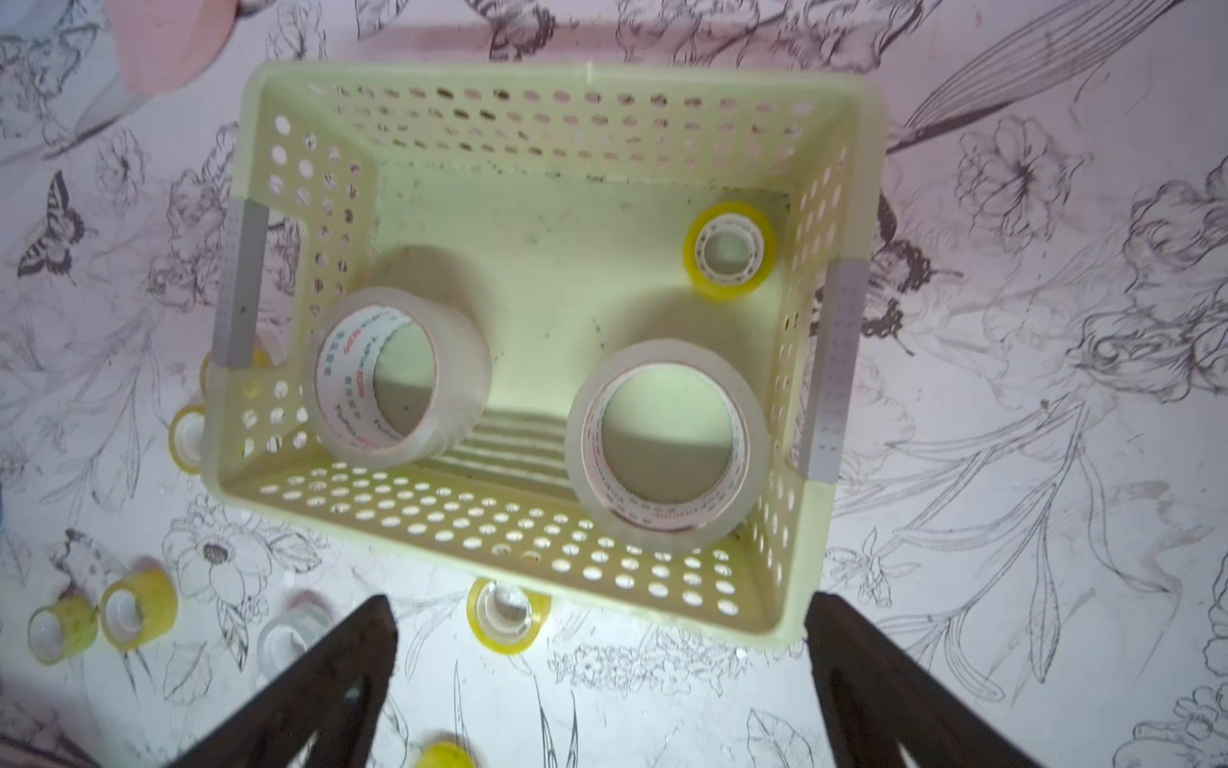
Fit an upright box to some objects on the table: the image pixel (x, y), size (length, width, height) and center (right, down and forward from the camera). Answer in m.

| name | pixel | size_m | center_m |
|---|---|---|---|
| small clear tape roll | [701, 521] | [0.095, 0.094, 0.049] | [0.028, 0.028, 0.235] |
| small clear tape roll | [343, 409] | [0.099, 0.091, 0.050] | [-0.126, -0.003, 0.260] |

